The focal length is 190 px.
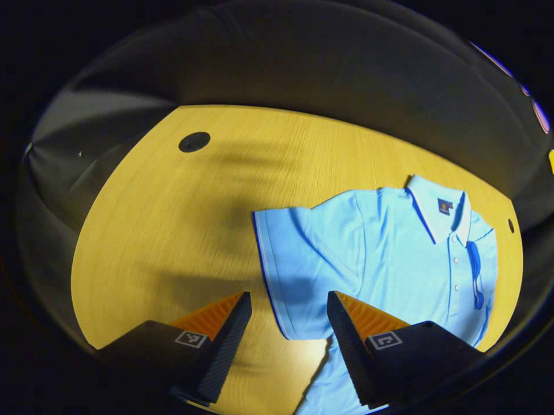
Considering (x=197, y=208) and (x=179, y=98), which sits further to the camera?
(x=179, y=98)

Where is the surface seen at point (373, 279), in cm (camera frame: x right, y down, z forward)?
(10.2, 8.8, 16.7)

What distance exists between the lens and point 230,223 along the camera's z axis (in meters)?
0.203

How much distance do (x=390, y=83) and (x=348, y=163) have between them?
0.161 metres

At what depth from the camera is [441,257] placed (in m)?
0.175

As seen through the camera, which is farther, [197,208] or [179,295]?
[197,208]

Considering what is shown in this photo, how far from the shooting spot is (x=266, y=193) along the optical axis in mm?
223

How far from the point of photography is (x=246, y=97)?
287mm

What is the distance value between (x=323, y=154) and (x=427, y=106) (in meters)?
0.202

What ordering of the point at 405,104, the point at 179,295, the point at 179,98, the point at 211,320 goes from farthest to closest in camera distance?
1. the point at 179,98
2. the point at 405,104
3. the point at 179,295
4. the point at 211,320

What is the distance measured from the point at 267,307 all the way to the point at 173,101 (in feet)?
1.492

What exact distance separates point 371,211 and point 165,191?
0.879 feet

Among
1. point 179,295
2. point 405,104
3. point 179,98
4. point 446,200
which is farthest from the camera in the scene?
point 179,98

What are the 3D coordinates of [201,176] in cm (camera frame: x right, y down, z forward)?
(-10.3, -4.7, 23.4)

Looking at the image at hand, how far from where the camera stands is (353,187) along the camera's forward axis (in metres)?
0.233

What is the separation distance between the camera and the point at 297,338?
138 millimetres

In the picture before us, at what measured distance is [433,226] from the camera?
198 mm

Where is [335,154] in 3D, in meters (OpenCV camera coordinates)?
(0.086, -0.091, 0.263)

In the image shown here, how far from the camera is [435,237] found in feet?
0.622

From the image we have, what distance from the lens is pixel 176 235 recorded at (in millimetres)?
192

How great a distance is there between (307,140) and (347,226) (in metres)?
0.165

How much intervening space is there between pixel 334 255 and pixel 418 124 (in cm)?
29.1

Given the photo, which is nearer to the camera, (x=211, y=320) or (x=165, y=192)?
(x=211, y=320)
